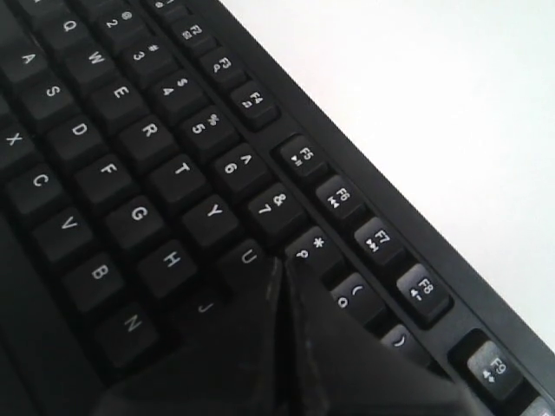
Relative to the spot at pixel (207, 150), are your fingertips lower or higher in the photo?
In the photo, the fingertips appear lower than the spot at pixel (207, 150).
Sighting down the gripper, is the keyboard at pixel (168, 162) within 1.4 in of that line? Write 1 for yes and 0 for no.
0
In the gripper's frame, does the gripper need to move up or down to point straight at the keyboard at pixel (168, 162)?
Go up.
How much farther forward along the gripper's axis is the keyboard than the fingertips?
Something like 1.5 in.
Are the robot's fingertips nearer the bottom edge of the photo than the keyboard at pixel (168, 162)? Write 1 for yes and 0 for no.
1.
